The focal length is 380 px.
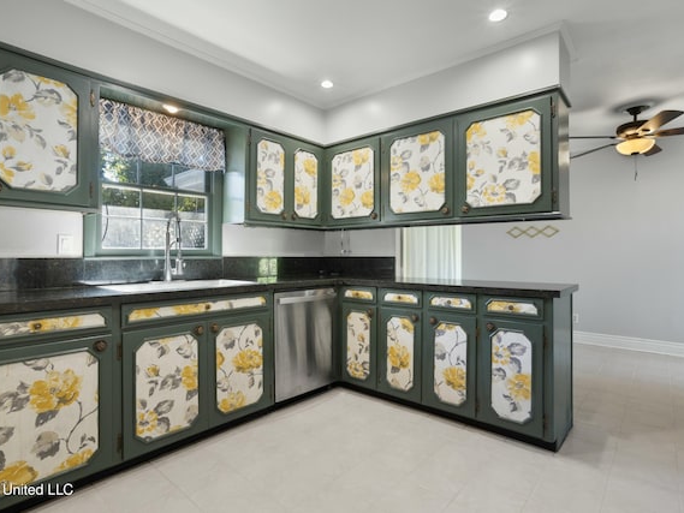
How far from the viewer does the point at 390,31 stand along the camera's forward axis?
94.9 inches

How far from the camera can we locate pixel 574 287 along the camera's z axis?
2.38m

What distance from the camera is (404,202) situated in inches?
118

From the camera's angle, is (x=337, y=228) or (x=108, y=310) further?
(x=337, y=228)

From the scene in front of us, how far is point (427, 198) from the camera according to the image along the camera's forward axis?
2.87 metres

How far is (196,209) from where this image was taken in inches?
120

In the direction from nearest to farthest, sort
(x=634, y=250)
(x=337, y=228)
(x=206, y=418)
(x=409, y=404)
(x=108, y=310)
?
(x=108, y=310) < (x=206, y=418) < (x=409, y=404) < (x=337, y=228) < (x=634, y=250)

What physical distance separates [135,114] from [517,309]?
8.83 ft

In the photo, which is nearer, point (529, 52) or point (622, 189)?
point (529, 52)

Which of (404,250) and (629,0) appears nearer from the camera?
(629,0)

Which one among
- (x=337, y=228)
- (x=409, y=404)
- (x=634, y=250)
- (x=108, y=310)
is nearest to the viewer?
(x=108, y=310)

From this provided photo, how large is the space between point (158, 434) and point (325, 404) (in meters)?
1.19

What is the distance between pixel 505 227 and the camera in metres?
5.27

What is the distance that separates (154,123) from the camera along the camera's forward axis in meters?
2.56

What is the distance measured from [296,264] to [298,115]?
1.37 m

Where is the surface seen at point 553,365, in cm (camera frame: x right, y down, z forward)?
(121, 63, 212)

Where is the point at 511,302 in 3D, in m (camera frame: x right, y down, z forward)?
(1.03, 0.28, 2.25)

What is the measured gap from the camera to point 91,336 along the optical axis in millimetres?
1849

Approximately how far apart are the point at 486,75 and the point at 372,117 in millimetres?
1003

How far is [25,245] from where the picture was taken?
2.13 m

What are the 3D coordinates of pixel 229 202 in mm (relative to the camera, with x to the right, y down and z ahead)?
(-902, -434, 3040)

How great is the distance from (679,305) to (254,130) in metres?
4.96

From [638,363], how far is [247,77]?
4.74 meters
